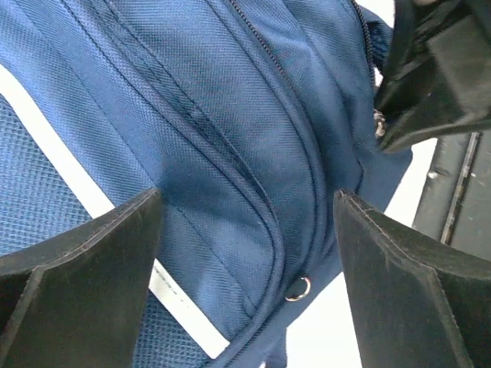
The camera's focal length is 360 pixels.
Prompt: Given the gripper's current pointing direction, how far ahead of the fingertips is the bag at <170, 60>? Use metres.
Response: I'd say 0.043 m.

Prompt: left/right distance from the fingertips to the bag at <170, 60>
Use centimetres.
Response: My estimate is 3.2 cm to the left.

